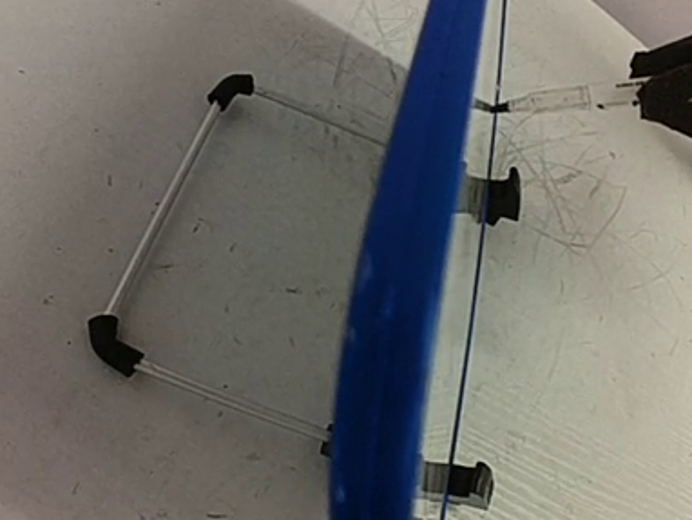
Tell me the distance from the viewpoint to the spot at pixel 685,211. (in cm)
About 44.4 centimetres.
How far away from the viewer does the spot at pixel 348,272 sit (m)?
About 0.287 metres.
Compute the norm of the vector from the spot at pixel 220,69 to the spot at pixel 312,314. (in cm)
About 14.2 centimetres.
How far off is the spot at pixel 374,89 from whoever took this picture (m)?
About 0.355 metres.
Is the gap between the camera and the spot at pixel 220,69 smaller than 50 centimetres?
Yes.
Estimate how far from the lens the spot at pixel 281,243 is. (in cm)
About 28.0 centimetres.
